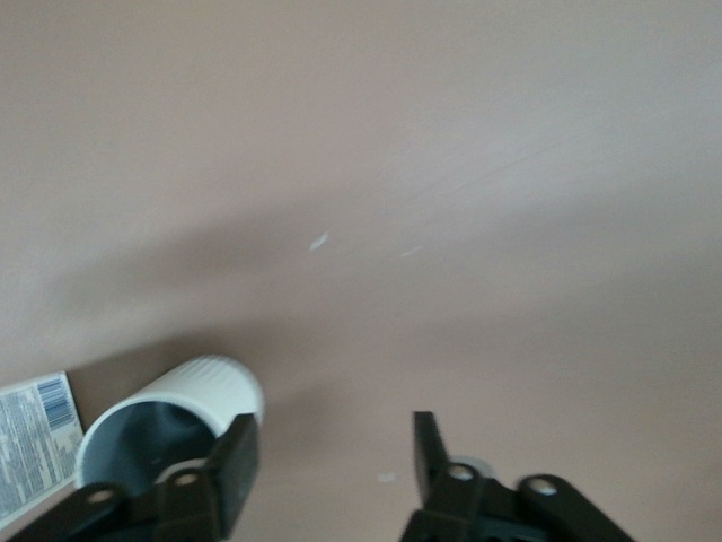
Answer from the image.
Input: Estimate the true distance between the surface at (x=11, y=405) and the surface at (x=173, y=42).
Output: My estimate is 26.0 centimetres.
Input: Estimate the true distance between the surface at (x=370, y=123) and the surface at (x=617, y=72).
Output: My estimate is 18.7 centimetres.
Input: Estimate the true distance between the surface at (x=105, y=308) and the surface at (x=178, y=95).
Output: My estimate is 16.1 centimetres.
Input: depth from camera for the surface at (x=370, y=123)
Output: Around 31.4 centimetres.
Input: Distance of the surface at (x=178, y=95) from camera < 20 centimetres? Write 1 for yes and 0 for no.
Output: 0
